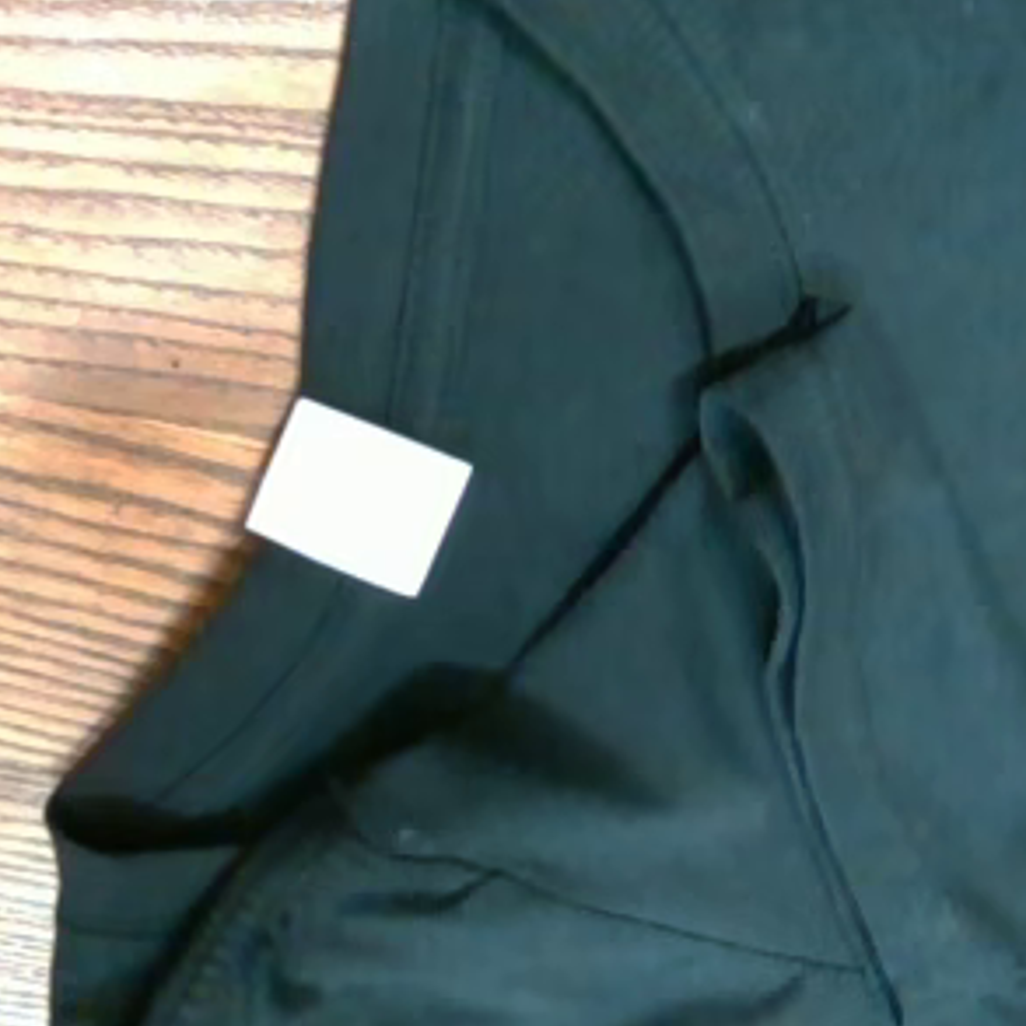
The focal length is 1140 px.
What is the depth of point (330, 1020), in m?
0.24
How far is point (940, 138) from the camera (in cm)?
21.0
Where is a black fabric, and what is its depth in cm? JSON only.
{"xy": [1010, 649], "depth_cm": 23.8}
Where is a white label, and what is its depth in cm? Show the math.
Location: (358, 495)
Opposite edges: (272, 462), (443, 533)
Apparent size = √((443 − 272)² + (533 − 462)²) = 185 px
True size ≈ 3.5 cm
Distance = focal length × true size ÷ apparent size = 1140 × 3.5 ÷ 185 = 21.6 cm
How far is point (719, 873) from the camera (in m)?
0.24
